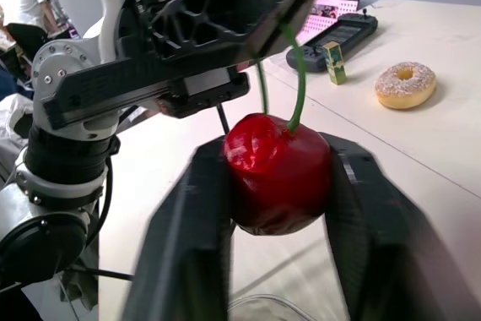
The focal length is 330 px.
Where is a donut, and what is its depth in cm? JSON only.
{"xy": [407, 84], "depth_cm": 43.8}
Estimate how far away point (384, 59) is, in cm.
57.0
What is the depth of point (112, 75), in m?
0.115
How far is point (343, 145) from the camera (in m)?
0.082
